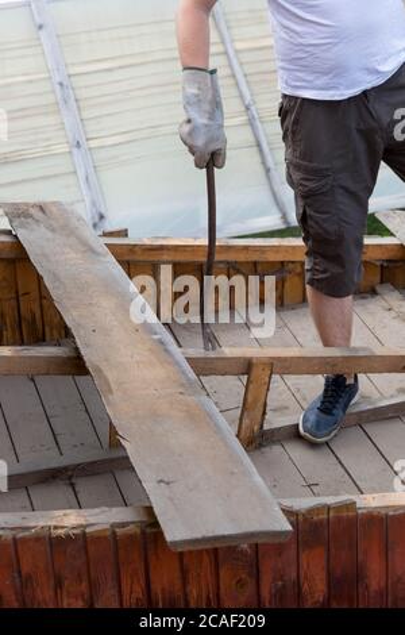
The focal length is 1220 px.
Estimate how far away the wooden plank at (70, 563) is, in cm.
251.2
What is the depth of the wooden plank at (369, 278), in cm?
421.5
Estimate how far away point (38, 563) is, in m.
2.51
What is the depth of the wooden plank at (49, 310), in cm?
399.8
